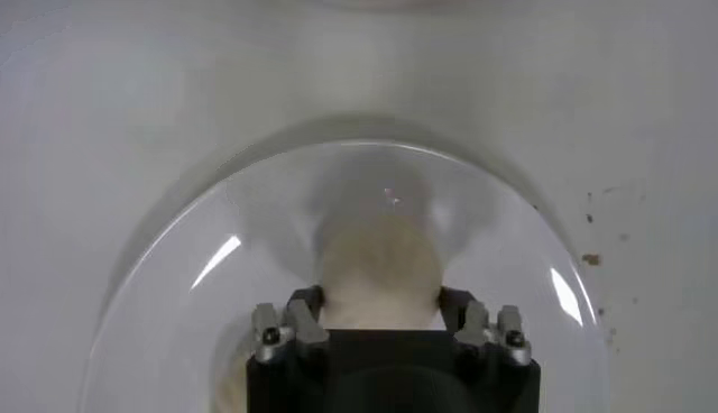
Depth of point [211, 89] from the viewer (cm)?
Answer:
around 23.0 centimetres
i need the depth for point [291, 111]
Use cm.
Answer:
around 23.7 centimetres
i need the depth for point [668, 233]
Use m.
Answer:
around 0.273 metres
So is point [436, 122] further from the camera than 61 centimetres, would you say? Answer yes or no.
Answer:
no
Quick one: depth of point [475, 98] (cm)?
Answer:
around 25.4 centimetres
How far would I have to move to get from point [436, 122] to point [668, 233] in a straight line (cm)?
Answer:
around 19.6 centimetres
